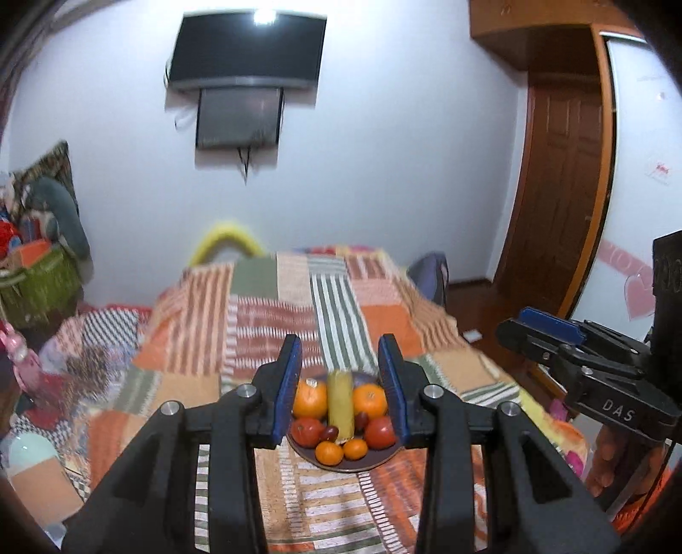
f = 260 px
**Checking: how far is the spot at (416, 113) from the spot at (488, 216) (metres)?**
approx. 1.063 m

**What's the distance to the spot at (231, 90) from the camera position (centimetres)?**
approx. 87.3 cm

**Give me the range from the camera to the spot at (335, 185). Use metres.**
approx. 1.340 m

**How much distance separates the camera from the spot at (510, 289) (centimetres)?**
approx. 193.0 cm

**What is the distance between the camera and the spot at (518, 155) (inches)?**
approx. 65.0 in

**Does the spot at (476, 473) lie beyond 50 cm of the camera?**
no

